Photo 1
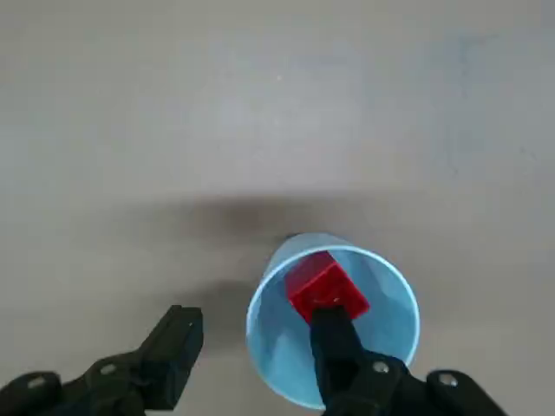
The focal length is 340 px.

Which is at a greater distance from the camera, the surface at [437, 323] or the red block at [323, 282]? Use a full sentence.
Measured from the camera, the farther of the surface at [437, 323] and the red block at [323, 282] is the surface at [437, 323].
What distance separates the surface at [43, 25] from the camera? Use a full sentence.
The z-distance from the camera to the surface at [43, 25] is 199 mm.
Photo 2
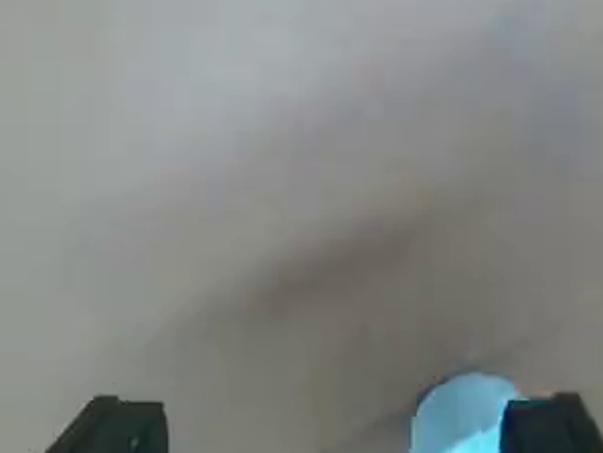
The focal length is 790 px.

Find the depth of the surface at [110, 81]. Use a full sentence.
The camera sees the surface at [110, 81] at a depth of 351 mm.
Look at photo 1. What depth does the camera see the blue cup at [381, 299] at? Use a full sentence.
The camera sees the blue cup at [381, 299] at a depth of 176 mm.
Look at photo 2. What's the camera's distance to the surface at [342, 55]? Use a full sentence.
The surface at [342, 55] is at a depth of 346 mm.
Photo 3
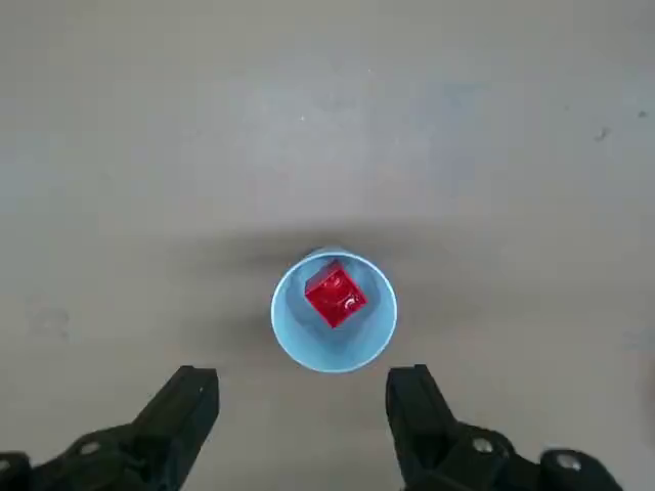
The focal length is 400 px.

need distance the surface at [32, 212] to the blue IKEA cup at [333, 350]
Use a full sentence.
The distance from the surface at [32, 212] to the blue IKEA cup at [333, 350] is 253 mm.
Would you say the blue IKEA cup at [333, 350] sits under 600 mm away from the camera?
Yes
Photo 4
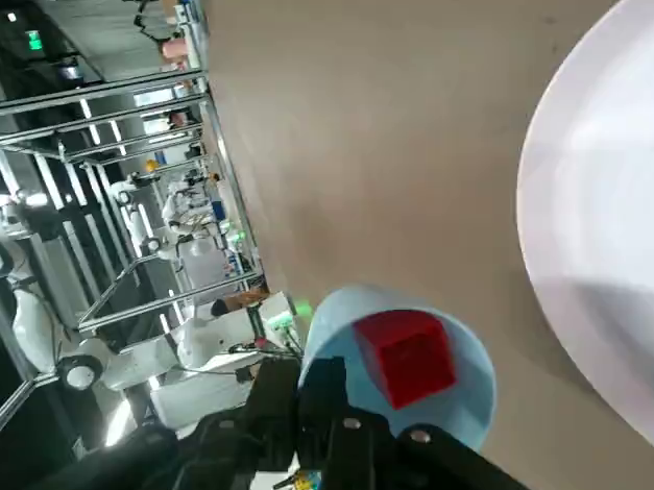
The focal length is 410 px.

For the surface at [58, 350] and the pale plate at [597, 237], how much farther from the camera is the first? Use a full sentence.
Measured from the camera, the surface at [58, 350] sits behind the pale plate at [597, 237] by 1029 mm.
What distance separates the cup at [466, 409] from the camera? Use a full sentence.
The cup at [466, 409] is at a depth of 155 mm.
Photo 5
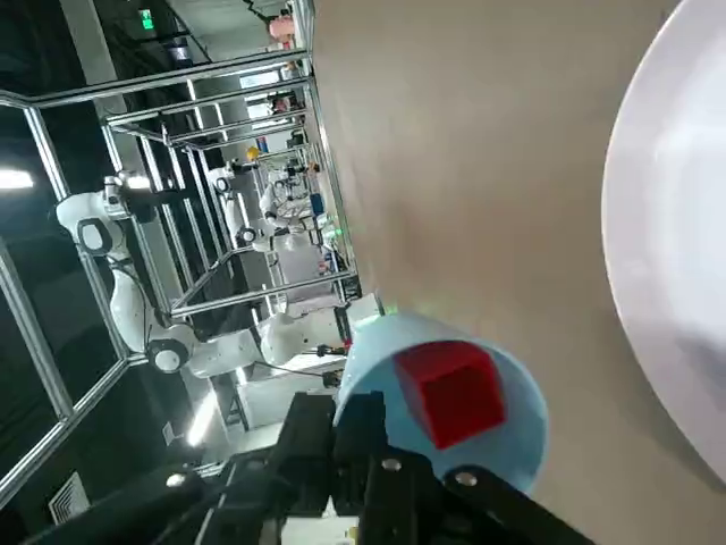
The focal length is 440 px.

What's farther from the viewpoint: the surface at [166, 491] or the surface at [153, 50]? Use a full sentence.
When the surface at [166, 491] and the surface at [153, 50] are compared by camera distance, the farther is the surface at [153, 50].
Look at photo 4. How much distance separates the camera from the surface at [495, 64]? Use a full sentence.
The surface at [495, 64] sits 211 mm from the camera.
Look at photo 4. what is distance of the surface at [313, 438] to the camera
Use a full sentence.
From the lens, the surface at [313, 438] is about 111 mm away.
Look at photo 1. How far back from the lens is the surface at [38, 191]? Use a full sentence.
Relative to the camera, the surface at [38, 191] sits at a depth of 211 mm.
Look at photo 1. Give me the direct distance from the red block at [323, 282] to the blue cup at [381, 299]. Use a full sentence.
The 3D distance between the red block at [323, 282] and the blue cup at [381, 299] comes to 33 mm.
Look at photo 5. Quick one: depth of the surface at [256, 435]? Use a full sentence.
The picture puts the surface at [256, 435] at a depth of 5849 mm.
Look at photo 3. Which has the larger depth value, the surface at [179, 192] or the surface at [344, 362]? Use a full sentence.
Given the surface at [179, 192] and the surface at [344, 362], the farther one from the lens is the surface at [179, 192].
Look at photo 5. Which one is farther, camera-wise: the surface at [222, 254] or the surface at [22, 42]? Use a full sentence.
Between the surface at [222, 254] and the surface at [22, 42], the greater distance from the camera belongs to the surface at [222, 254].
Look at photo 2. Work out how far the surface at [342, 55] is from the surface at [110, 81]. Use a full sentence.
The distance separating the surface at [342, 55] and the surface at [110, 81] is roughly 103 mm.
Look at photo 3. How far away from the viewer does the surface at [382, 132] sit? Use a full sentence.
The surface at [382, 132] is at a depth of 303 mm.
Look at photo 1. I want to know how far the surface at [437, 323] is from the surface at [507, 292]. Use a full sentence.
Measured in 3D, the distance from the surface at [437, 323] to the surface at [507, 292] is 54 mm.
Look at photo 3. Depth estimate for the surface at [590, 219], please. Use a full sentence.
Along the camera's viewing axis, the surface at [590, 219] is 320 mm out.
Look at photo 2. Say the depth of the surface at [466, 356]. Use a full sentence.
The surface at [466, 356] lies at roughly 369 mm from the camera.
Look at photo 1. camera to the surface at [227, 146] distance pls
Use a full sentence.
The z-distance from the camera to the surface at [227, 146] is 212 mm.
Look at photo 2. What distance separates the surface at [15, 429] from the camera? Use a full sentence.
The range from the camera to the surface at [15, 429] is 381 mm.
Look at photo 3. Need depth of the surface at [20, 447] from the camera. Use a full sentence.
The surface at [20, 447] appears at a camera distance of 331 mm.
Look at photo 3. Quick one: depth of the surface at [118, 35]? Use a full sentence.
The surface at [118, 35] sits 284 mm from the camera.
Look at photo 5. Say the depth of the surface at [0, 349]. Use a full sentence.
Relative to the camera, the surface at [0, 349] sits at a depth of 3160 mm.
